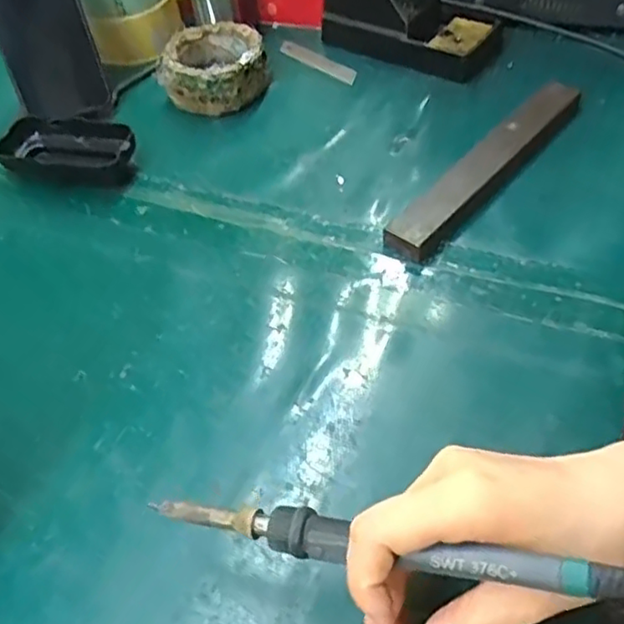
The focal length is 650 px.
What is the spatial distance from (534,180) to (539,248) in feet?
0.219

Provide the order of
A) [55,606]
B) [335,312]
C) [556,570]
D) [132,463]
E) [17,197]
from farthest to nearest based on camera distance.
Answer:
1. [17,197]
2. [335,312]
3. [132,463]
4. [55,606]
5. [556,570]

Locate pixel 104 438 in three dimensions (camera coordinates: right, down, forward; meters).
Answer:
(-0.116, 0.071, 0.364)

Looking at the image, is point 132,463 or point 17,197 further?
point 17,197

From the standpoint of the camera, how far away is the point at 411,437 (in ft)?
1.136

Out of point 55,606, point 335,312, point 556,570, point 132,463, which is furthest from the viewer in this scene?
point 335,312

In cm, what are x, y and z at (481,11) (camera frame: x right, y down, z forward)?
(14.6, -25.9, 55.7)

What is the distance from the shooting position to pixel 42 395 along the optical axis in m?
0.384

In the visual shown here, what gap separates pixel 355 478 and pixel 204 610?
0.314ft

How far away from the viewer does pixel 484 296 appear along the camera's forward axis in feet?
1.313

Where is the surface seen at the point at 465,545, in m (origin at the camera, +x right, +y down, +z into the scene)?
(0.055, 0.084, 0.233)

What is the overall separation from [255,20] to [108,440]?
0.440m

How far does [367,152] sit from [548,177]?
0.134 meters

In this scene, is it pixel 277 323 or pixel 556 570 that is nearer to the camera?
pixel 556 570

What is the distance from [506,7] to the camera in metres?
0.573

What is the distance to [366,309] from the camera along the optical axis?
400 millimetres

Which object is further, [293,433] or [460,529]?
[293,433]

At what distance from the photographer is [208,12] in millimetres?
583

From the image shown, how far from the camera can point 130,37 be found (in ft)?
1.924

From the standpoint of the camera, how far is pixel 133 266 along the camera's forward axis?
17.51 inches

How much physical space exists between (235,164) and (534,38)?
272 millimetres

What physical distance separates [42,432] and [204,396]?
9.4cm

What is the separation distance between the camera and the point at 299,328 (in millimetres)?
398
